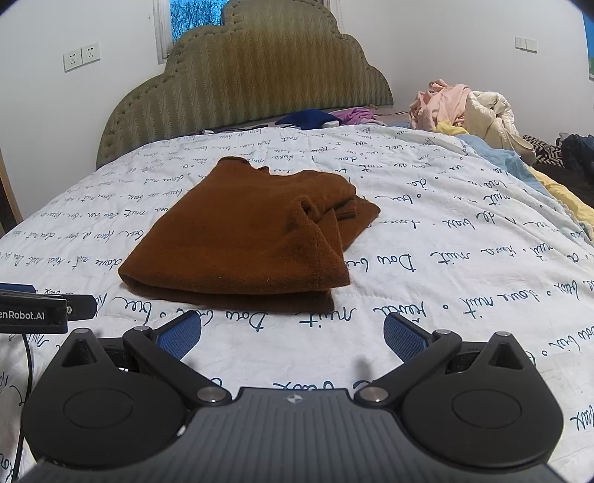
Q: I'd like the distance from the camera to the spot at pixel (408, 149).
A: 573 mm or so.
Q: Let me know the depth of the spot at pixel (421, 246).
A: It's about 266 mm away.
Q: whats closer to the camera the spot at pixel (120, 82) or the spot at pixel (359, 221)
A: Pretty sure it's the spot at pixel (359, 221).
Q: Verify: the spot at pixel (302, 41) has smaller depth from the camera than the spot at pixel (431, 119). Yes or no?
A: No.
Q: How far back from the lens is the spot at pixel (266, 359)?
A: The depth is 176 mm.
